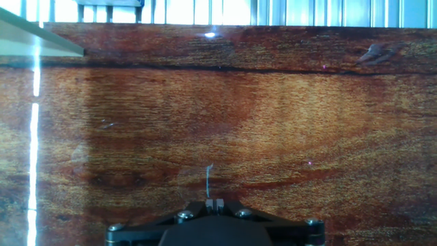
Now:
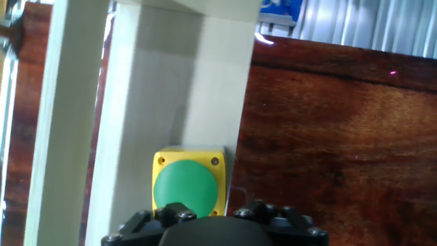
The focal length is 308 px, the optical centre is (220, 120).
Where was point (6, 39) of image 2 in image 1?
out of view
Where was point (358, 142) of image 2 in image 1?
[255, 158]
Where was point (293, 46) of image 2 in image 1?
[144, 34]
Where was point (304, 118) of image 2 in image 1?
[175, 134]
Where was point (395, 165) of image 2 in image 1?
[312, 183]
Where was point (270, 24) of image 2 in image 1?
[108, 7]
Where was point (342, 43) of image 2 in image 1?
[213, 21]
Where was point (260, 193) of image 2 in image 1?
out of view
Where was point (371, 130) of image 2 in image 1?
[272, 138]
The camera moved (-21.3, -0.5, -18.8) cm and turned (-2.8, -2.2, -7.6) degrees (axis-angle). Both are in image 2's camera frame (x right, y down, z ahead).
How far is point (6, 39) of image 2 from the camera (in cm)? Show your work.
Match in image 1: out of view, so can't triangulate
Estimated depth ~ 63.3 cm
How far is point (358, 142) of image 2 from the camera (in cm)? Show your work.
Match in image 1: (255, 158)
Lens distortion: small
Without the rotation = (255, 158) rotated by (2.8, 2.2, 7.6) degrees = (262, 148)
Shift in x = 262 - 358 = -96 px
Pixels from centre = 262 - 220 = 42 px
Depth = (focal length * move right - pixels from centre * move ahead) / shift = (308 * (-21.3) - 42 * (-18.8)) / (-96) = (-6560.4 - (-789.6)) / (-96) = -5770.8 / (-96) = 60.1 cm
